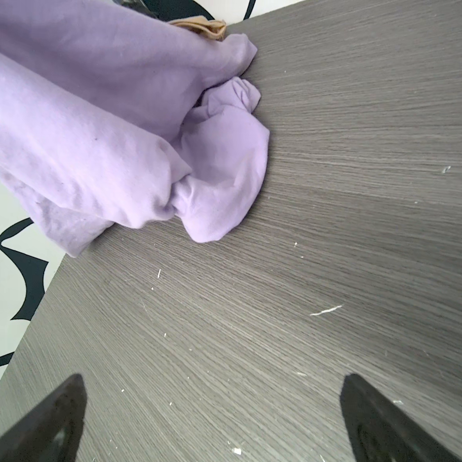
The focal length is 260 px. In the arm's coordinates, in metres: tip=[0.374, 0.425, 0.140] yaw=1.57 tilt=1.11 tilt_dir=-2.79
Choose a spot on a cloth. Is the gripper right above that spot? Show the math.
Cloth: at (84, 121)
Where the gripper would land: (314, 391)
Offset right in the picture ≈ -0.084 m
Offset up in the picture ≈ 0.157 m
Picture right, in the arm's axes = (cos(yaw), sin(yaw)) = (cos(1.57), sin(1.57)) = (0.001, 1.000)
Picture up, in the arm's axes = (-sin(yaw), cos(yaw)) = (-1.000, 0.001)
Move = offset right × picture right + offset up × picture up = -0.084 × (0.001, 1.000) + 0.157 × (-1.000, 0.001) = (-0.157, -0.084) m
New position = tip + move = (0.374, 0.425) + (-0.157, -0.084) = (0.217, 0.341) m
Distance to move = √((-0.157)² + (-0.084)²) = 0.178 m
Lined up (within 0.02 m)? 0.178 ≥ 0.02, so no
